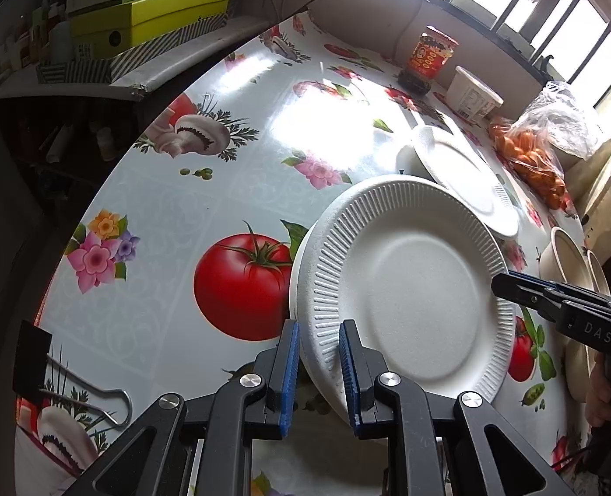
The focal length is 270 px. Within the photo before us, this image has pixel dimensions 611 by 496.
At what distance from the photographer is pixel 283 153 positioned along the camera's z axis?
217 millimetres

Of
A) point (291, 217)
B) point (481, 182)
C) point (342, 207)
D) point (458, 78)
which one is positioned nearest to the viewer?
point (342, 207)

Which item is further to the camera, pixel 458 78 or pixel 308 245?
pixel 458 78

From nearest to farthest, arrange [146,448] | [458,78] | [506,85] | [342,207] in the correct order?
[146,448] → [342,207] → [458,78] → [506,85]

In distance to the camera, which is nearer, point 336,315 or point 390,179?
point 336,315

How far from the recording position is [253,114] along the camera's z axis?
237 mm

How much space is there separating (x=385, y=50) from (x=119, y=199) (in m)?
0.65

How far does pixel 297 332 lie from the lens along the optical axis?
0.358ft

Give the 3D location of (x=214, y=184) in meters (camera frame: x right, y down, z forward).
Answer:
(-0.066, -0.046, 0.183)

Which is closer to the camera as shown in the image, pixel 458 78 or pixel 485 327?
pixel 485 327

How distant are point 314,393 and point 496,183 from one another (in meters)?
0.36

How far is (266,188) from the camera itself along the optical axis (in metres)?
0.19

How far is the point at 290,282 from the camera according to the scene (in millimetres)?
156

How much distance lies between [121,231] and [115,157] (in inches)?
20.16

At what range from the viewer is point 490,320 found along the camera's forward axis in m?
0.16

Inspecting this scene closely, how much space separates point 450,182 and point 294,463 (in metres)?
0.29

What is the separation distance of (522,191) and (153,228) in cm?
53.7

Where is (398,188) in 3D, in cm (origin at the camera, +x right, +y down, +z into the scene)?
(6.1, -4.0, 16.7)

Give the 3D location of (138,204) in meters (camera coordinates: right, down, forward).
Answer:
(-0.115, -0.031, 0.158)

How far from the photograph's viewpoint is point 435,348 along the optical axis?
0.15m

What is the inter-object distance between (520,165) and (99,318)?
638 mm

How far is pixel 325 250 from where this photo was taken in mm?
136

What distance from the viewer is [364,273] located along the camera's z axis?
148mm
